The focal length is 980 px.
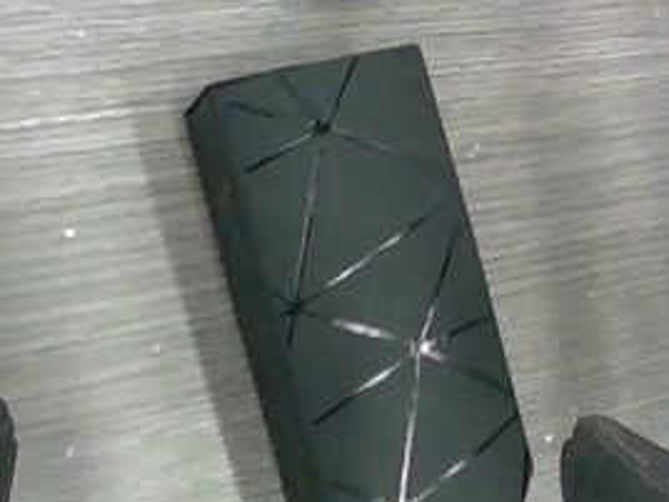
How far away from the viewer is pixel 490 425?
0.760 ft

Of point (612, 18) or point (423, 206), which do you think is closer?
point (423, 206)

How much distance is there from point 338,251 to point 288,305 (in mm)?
17

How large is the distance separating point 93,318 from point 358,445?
7.2cm

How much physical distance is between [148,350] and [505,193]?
4.47 inches

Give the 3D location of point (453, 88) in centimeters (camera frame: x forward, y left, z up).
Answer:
(28.3, -3.3, 4.6)

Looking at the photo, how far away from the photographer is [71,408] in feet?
0.761

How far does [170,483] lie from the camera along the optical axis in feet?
0.785

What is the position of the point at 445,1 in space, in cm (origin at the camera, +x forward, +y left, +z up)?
(28.5, -3.1, 7.1)

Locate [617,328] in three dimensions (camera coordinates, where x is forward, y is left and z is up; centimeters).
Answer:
(29.7, -8.5, -2.4)

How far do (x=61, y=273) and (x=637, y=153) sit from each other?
178 millimetres

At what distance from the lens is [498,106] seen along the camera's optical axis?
0.945 ft

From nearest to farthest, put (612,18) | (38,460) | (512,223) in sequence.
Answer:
1. (38,460)
2. (512,223)
3. (612,18)

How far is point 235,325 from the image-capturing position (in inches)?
9.85

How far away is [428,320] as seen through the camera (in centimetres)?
22.8

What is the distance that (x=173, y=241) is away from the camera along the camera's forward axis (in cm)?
24.6

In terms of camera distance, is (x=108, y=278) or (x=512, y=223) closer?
(x=108, y=278)

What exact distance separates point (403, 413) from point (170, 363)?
0.060 metres

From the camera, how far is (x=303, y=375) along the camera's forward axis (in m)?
0.221

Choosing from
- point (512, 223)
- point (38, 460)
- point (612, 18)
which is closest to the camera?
point (38, 460)

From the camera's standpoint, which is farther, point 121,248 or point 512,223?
point 512,223

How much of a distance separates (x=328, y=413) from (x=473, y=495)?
0.041m

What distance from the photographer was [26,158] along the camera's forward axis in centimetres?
23.4
